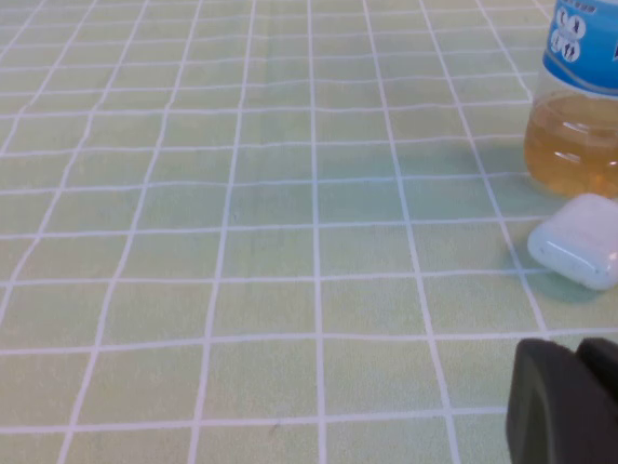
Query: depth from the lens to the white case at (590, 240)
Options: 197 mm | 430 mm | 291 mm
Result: 291 mm
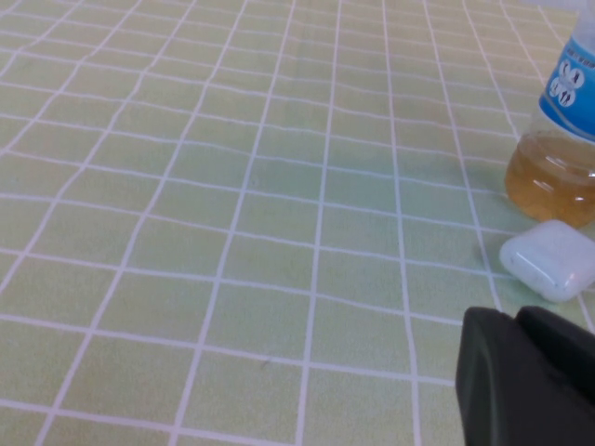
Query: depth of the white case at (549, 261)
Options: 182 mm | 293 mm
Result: 293 mm
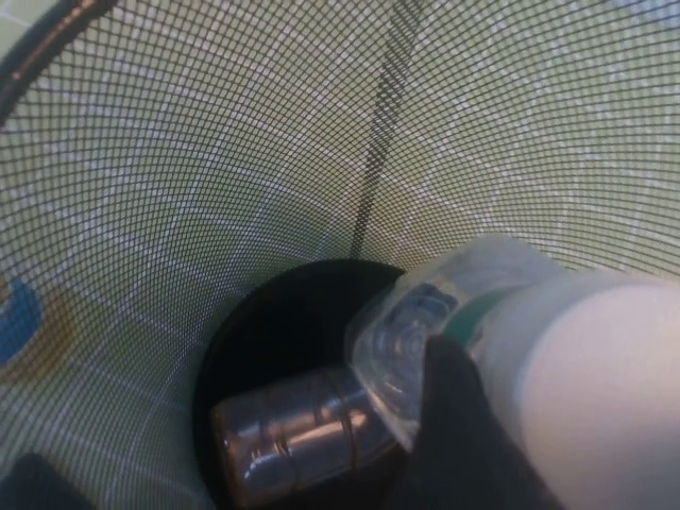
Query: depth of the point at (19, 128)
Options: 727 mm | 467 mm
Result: 467 mm
